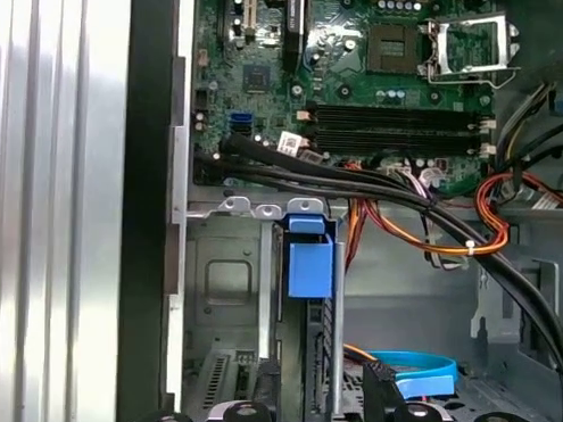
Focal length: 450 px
1. Could you estimate how far pixel column 432, row 91 is from the camera?
A) 66.2 centimeters
B) 36.3 centimeters
B) 36.3 centimeters
2. Could you estimate how far the disk at column 321, row 355 is from the camera?
A) 4.5 centimeters
B) 13.1 centimeters
C) 22.5 centimeters
D) 7.7 centimeters
C) 22.5 centimeters
3. Could you estimate how far pixel column 435, row 40 is from the camera?
A) 35.9 centimeters
B) 21.3 centimeters
C) 60.5 centimeters
D) 12.6 centimeters
A) 35.9 centimeters
4. Could you estimate how far pixel column 255, row 115 is from the camera?
A) 35.6 centimeters
B) 54.0 centimeters
A) 35.6 centimeters
5. Could you estimate how far pixel column 298, row 394 is from the camera?
A) 22.4 centimeters
B) 11.6 centimeters
A) 22.4 centimeters
6. Could you estimate how far pixel column 383, row 164 is from the camera?
A) 35.0 centimeters
B) 18.0 centimeters
A) 35.0 centimeters
